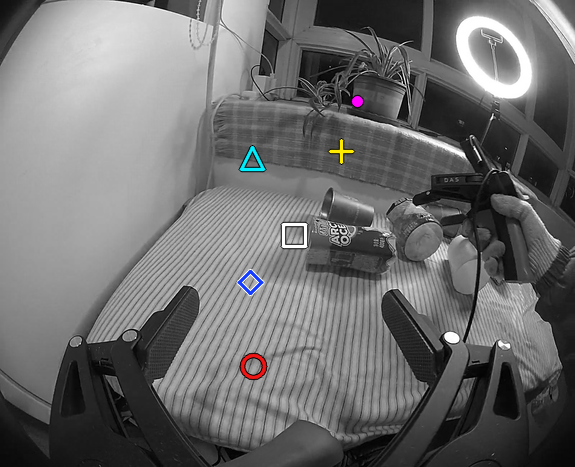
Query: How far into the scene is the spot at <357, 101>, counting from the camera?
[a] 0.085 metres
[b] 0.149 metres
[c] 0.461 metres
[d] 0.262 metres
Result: [c]
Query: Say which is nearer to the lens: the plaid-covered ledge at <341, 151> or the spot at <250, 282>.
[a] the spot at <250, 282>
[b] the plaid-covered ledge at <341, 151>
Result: [a]
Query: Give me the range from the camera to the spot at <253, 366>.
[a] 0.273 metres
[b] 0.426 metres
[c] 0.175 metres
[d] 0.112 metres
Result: [c]
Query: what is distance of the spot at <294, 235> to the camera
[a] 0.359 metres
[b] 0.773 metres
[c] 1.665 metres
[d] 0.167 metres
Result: [a]
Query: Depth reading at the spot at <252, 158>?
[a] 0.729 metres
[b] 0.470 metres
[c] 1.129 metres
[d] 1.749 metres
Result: [b]
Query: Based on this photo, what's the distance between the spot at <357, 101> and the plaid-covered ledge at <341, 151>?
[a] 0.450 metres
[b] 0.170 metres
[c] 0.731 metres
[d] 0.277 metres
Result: [b]
